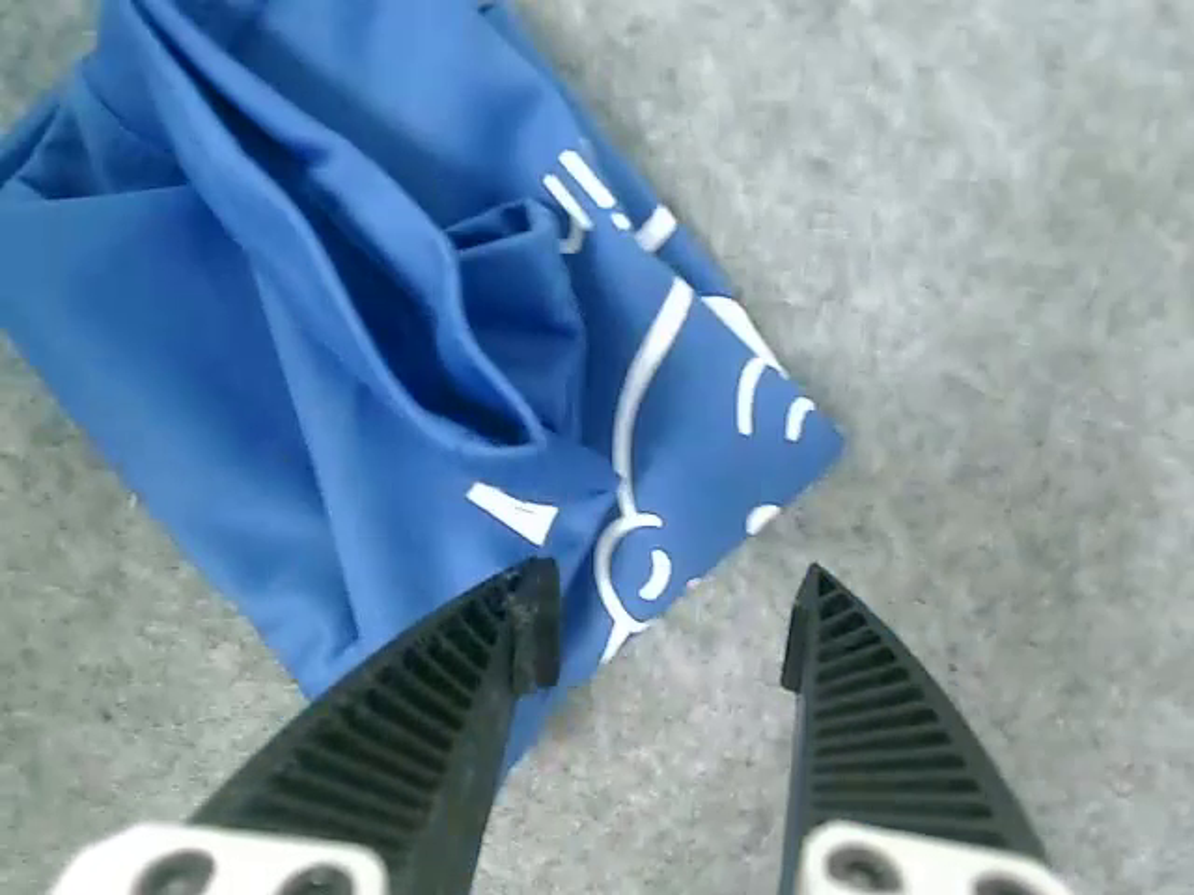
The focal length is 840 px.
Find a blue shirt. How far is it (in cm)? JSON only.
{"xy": [357, 317], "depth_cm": 15.6}
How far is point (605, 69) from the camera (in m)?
0.182
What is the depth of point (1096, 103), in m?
0.192
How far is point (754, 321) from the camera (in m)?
0.197
